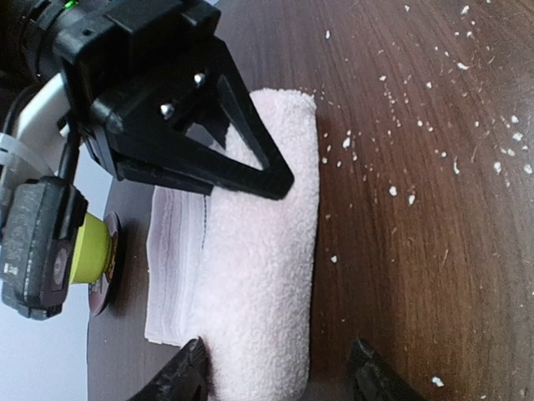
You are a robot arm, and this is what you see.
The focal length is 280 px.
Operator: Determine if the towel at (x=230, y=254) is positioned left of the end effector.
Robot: Yes.
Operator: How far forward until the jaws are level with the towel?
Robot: 1.2 inches.
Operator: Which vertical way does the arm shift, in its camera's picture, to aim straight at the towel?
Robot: Up.
